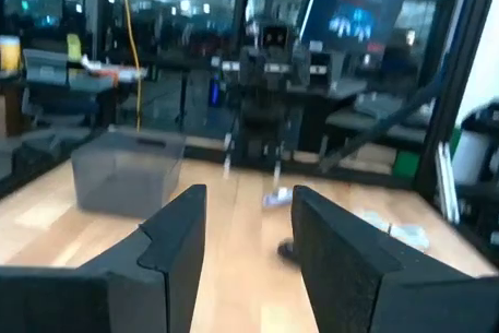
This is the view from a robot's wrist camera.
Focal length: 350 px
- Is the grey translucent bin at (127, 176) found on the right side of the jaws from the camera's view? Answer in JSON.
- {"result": false}
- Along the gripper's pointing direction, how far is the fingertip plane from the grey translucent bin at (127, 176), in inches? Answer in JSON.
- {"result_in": 14.0}
